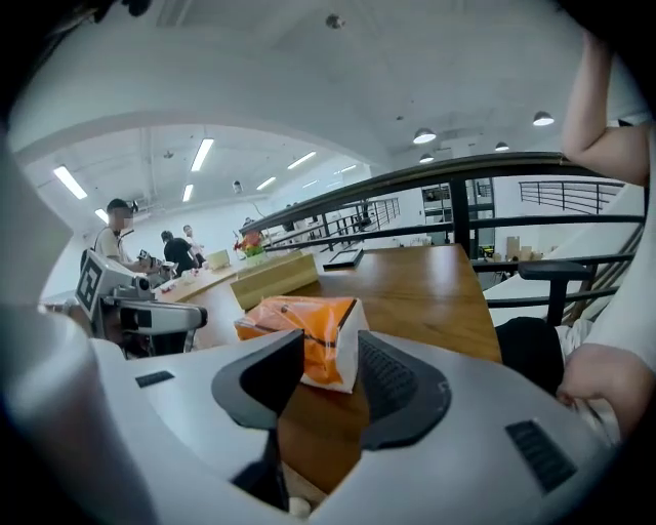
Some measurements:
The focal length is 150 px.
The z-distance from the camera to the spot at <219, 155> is 306.5 centimeters.
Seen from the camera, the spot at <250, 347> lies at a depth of 7.0 centimeters.
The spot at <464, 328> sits 16.1 centimeters from the camera.
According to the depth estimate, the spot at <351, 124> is 276.4 centimeters from the camera.
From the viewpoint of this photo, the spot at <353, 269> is 46.7 centimeters away.
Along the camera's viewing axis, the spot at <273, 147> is 371.4 centimeters out.
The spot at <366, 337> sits 9.1 centimeters from the camera.
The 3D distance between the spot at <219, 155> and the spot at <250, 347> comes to 488.0 centimeters.
